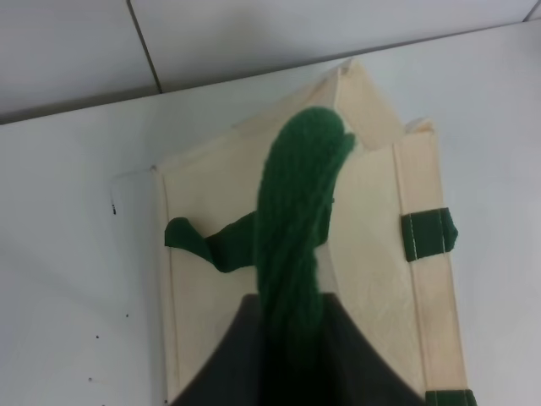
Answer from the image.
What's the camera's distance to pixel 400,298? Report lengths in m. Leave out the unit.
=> 0.456
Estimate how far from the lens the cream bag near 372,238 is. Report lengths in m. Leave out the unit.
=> 0.460
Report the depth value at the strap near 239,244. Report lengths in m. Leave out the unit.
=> 0.456
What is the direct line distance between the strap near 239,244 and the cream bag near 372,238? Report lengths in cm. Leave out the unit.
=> 11.9
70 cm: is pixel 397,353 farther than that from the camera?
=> Nope
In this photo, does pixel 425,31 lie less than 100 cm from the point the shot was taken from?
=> Yep
